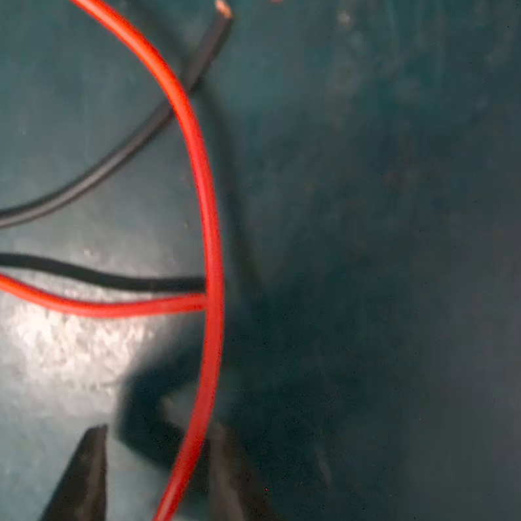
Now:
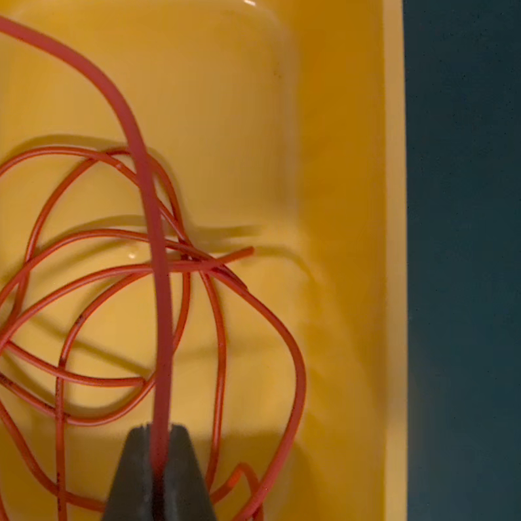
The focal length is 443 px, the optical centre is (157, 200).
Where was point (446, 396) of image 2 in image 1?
out of view
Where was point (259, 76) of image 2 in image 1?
out of view
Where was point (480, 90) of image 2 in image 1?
out of view
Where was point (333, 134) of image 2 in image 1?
out of view
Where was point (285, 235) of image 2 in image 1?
out of view
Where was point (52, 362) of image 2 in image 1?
out of view
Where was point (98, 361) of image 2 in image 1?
out of view
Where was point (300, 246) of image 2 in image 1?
out of view
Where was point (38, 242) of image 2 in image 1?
out of view
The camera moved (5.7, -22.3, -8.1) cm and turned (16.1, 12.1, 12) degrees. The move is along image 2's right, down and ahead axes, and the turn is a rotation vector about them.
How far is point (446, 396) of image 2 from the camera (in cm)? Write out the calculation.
In image 1: out of view, so can't triangulate
Estimated depth ≈ 17.8 cm
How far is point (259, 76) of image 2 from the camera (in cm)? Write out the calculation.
In image 1: out of view, so can't triangulate
Estimated depth ≈ 19.0 cm
